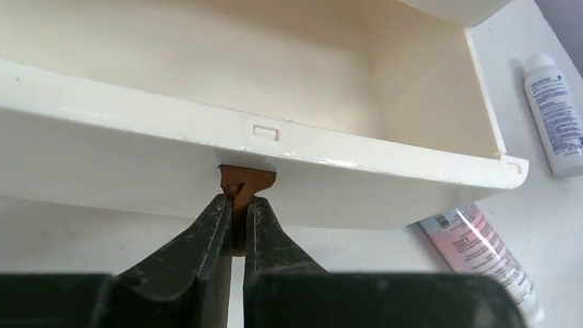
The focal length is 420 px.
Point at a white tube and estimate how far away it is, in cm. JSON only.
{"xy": [571, 157], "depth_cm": 45.6}
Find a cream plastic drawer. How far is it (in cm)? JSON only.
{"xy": [117, 47], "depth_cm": 19.8}
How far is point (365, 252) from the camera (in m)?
0.32
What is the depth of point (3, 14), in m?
0.18
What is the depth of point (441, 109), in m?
0.22
